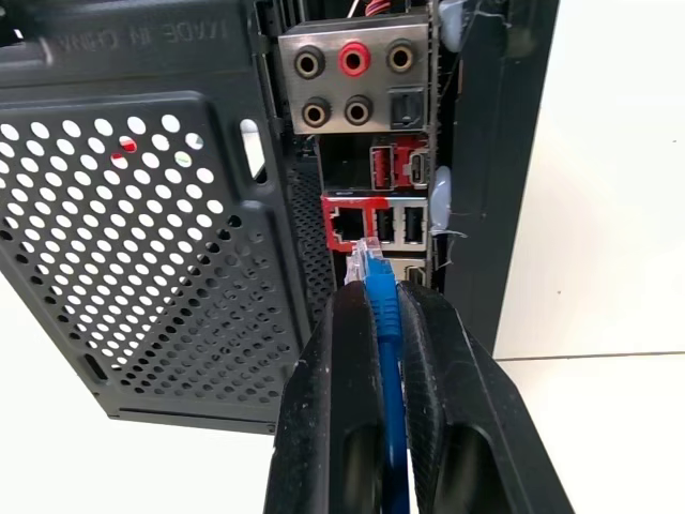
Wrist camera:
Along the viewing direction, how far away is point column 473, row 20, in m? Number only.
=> 0.095
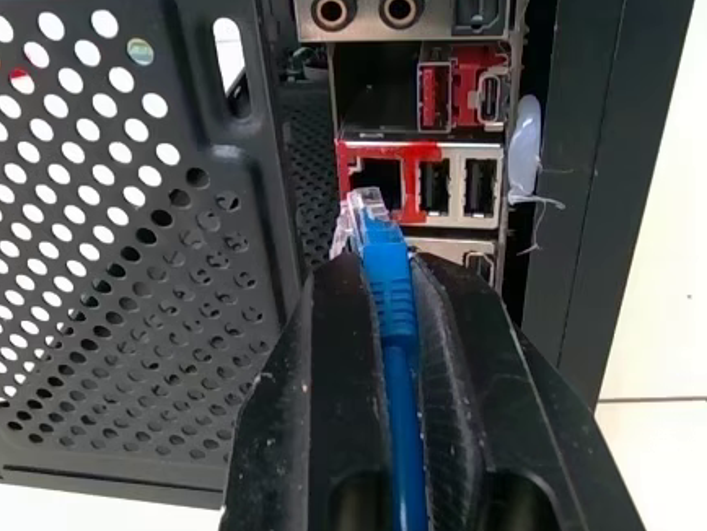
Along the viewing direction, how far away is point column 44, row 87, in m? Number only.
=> 0.118
